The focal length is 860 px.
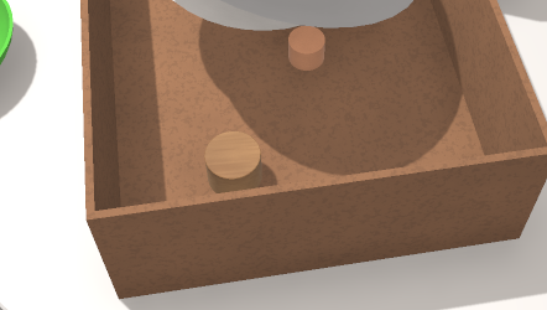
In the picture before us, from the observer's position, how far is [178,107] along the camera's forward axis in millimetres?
715

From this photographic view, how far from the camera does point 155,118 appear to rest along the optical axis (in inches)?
27.93

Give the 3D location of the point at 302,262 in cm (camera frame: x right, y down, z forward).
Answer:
(2.1, 7.7, 62.4)

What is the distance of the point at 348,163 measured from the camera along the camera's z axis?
26.88 inches

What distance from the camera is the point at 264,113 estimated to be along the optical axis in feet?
2.330

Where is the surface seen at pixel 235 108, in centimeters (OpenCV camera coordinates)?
(-3.1, -3.9, 71.3)

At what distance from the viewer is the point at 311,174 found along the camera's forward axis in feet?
2.224

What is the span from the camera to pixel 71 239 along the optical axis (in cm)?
65.5

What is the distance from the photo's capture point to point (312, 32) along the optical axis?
0.726m

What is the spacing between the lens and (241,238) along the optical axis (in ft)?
1.899

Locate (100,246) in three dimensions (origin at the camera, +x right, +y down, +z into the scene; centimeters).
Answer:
(-11.1, 5.8, 55.8)

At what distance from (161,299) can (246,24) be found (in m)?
0.212

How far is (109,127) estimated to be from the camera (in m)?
0.658
